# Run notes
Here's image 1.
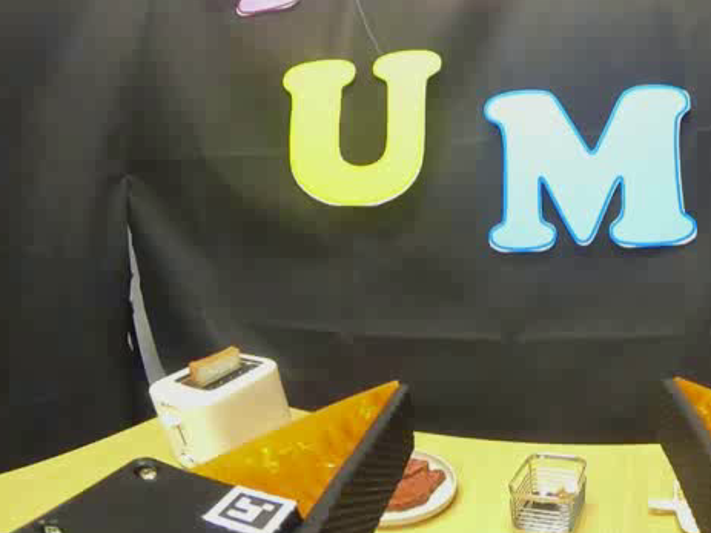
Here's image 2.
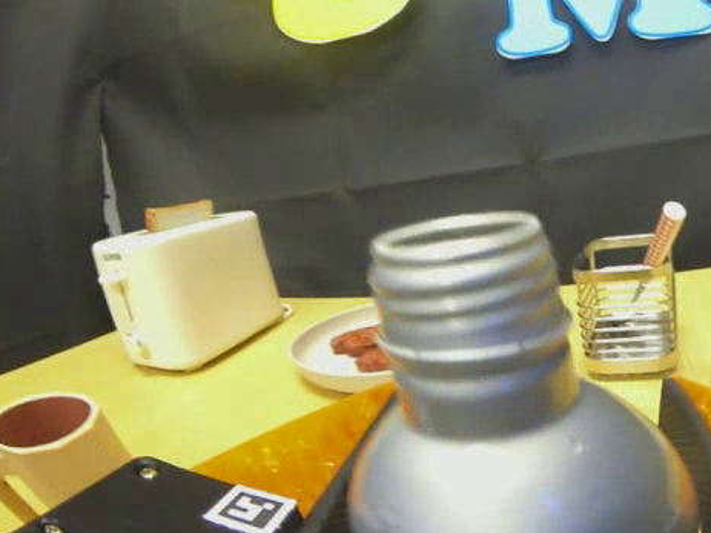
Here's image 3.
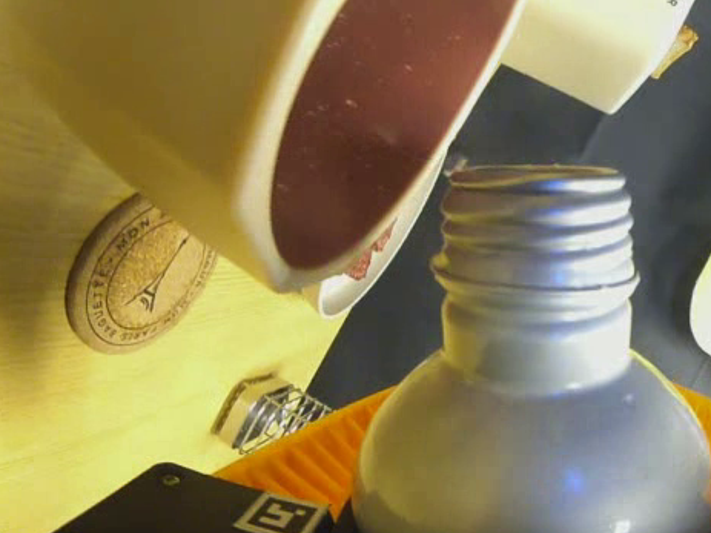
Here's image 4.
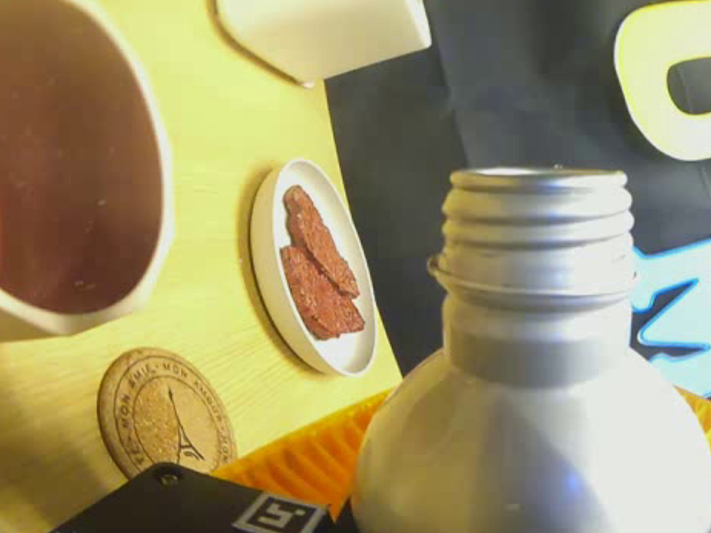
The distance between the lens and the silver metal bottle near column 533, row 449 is 70 mm.
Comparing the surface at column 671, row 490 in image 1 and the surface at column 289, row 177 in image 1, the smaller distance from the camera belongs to the surface at column 671, row 490 in image 1.
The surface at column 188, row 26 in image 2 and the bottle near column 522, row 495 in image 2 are 1050 mm apart.
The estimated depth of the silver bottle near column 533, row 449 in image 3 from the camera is 70 mm.
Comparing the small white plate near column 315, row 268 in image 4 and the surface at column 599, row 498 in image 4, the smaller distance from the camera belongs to the surface at column 599, row 498 in image 4.
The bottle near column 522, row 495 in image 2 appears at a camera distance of 72 mm.
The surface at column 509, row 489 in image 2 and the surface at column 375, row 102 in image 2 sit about 714 mm from each other.
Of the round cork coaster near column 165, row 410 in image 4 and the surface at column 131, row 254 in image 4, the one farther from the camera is the round cork coaster near column 165, row 410 in image 4.
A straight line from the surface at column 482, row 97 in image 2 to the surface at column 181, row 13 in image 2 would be 682 mm long.
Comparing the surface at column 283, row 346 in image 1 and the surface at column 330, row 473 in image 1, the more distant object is the surface at column 283, row 346 in image 1.
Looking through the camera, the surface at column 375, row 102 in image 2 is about 713 mm away.
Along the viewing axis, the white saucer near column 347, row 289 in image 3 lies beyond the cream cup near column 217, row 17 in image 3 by 376 mm.
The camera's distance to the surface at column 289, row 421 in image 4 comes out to 289 mm.
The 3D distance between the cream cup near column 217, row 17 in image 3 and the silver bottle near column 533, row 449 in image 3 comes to 75 mm.
